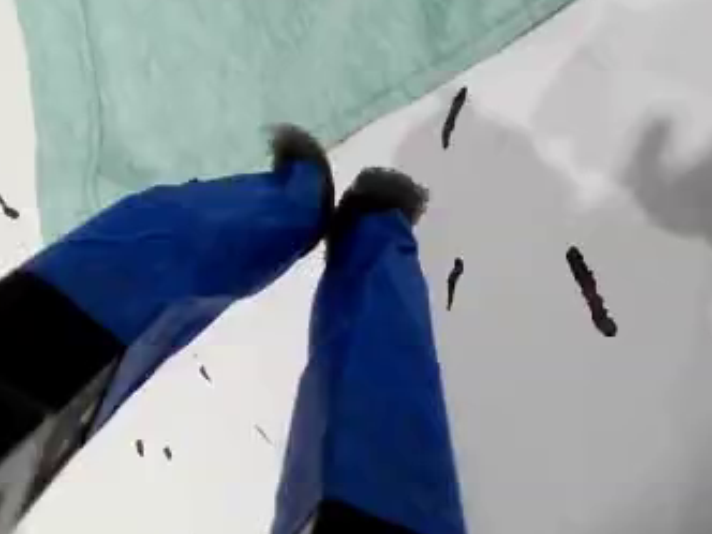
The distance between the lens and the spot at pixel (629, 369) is 17.4cm.
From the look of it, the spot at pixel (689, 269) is 16.7cm from the camera.
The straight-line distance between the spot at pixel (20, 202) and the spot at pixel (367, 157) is 10.6cm.
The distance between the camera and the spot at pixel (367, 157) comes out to 19.5cm.
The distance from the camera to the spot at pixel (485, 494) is 19.3cm.
